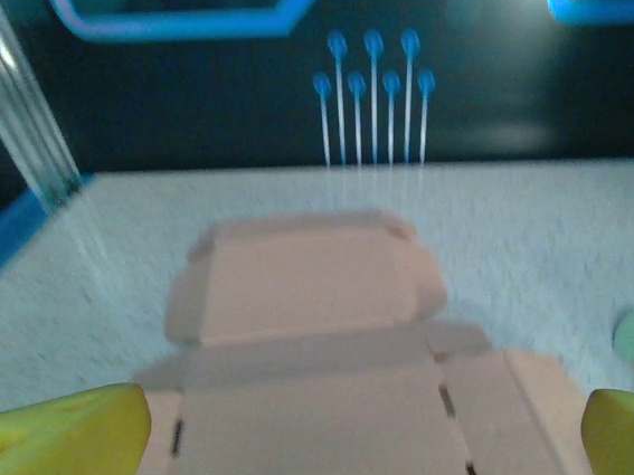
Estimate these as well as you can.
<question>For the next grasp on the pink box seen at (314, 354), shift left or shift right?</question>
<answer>Left</answer>
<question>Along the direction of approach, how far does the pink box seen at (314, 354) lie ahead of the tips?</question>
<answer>~141 mm</answer>
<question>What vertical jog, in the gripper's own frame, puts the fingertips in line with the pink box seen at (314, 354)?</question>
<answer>Down 105 mm</answer>
